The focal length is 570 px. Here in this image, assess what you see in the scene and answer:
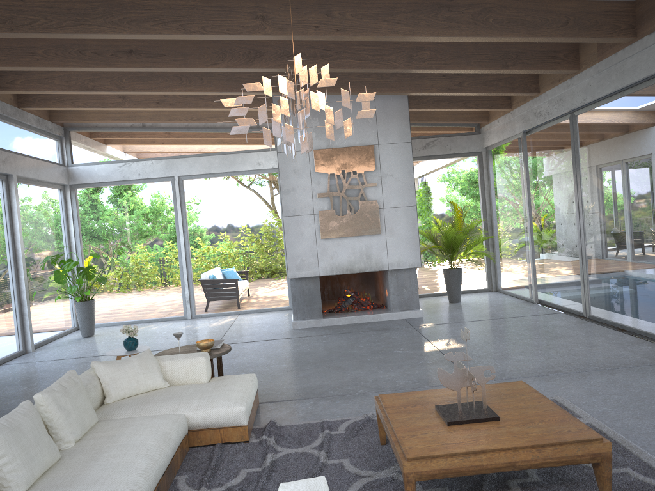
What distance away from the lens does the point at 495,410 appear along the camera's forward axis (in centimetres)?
336

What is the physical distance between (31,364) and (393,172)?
574cm

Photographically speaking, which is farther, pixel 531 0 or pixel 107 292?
pixel 107 292

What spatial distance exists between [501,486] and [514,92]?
20.5 ft

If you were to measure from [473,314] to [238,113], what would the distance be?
640 centimetres

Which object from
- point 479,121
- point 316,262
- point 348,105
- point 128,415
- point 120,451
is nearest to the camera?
point 348,105

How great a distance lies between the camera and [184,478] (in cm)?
359

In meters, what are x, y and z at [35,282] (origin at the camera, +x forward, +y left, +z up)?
(9.11, 4.69, -0.59)

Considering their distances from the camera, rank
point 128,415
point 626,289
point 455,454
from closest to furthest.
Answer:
point 455,454, point 128,415, point 626,289

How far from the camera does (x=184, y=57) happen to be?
667cm

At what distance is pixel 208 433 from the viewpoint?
4084 millimetres

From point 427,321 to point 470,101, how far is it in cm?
360

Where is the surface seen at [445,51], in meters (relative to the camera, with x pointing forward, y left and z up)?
(6.80, -1.41, 2.33)

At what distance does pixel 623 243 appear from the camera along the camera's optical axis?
6556 mm

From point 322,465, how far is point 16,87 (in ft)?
22.6

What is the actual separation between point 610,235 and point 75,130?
905 centimetres

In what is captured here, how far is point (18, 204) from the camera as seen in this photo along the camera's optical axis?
8516mm

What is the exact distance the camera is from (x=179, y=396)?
14.3 feet

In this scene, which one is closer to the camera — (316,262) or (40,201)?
(316,262)

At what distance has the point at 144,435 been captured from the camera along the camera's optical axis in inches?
139

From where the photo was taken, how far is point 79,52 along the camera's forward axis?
661 cm

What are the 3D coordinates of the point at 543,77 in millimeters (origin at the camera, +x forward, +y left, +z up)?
(7894, -3004, 2346)

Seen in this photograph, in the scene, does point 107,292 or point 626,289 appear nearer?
point 626,289
